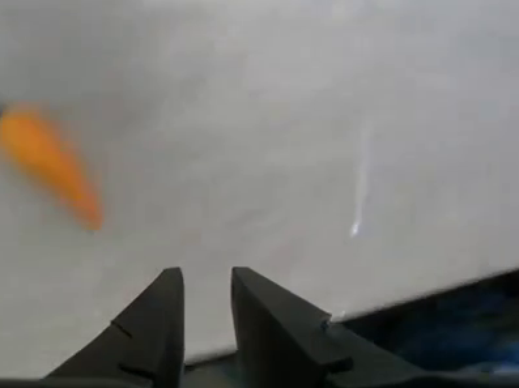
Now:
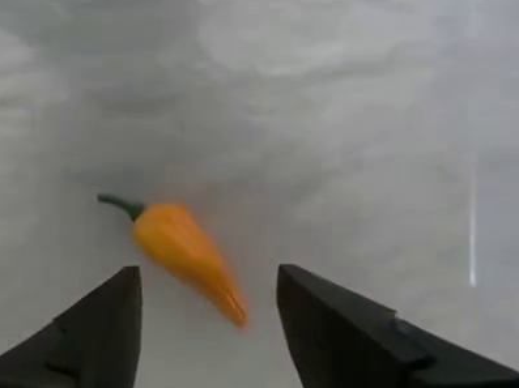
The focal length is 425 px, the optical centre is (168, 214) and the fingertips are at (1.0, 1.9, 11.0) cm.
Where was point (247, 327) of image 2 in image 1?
[101, 230]
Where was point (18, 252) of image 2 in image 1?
out of view
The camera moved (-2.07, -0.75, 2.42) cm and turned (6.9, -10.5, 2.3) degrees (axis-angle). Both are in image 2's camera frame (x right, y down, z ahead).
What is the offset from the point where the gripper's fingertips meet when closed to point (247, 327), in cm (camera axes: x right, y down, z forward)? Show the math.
In image 1: (101, 230)
Lens distortion: small
Corrected for the turn = (101, 230) rotated by (-6.9, 10.5, -2.3) degrees = (181, 282)
Parallax in x = 181 - 247 = -66 px
Pixels from centre = 181 - 168 = 13 px
Depth = (focal length * move right - pixels from centre * move ahead) / parallax = (425 * (-2.07) - 13 * 2.42) / (-66) = (-879.75 - 31.46) / (-66) = -911.21 / (-66) = 13.8 cm
Right of the camera = (x - centre x) * depth / focal length = (247 - 168) * 13.8 / 425 = 2.6 cm
Down from the camera = (y - centre y) * depth / focal length = (327 - 214) * 13.8 / 425 = 3.7 cm
From the fingertips = (right, down, depth) - fingertips = (2.6, 3.7, 13.8) - (1.0, 1.9, 11.0) = (1.6, 1.8, 2.8) cm
If I closed now, would that point be between the fingertips? no
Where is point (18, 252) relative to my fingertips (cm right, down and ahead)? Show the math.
In image 1: out of view, so can't triangulate
Depth ≈ 12.6 cm
Right of the camera = (x - centre x) * depth / focal length = (18 - 168) * 12.6 / 425 = -4.4 cm
Down from the camera = (y - centre y) * depth / focal length = (252 - 214) * 12.6 / 425 = 1.1 cm
From the fingertips = (right, down, depth) - fingertips = (-4.4, 1.1, 12.6) - (1.0, 1.9, 11.0) = (-5.4, -0.8, 1.6) cm
If I closed now, would that point be between the fingertips? no
